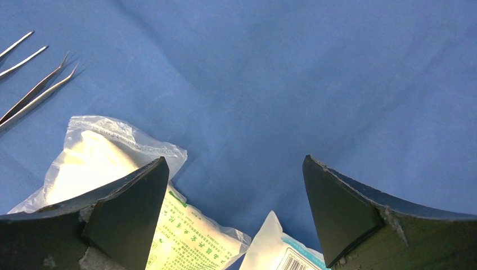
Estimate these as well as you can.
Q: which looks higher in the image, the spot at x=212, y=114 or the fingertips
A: the spot at x=212, y=114
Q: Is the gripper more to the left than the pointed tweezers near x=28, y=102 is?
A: no
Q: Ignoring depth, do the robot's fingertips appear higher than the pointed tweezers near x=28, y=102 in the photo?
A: no
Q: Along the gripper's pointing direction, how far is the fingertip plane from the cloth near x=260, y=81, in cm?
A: 9.9 centimeters
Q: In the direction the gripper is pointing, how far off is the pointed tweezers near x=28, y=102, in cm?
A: 6.9 centimeters
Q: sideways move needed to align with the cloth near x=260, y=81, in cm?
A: right 2.3 centimeters
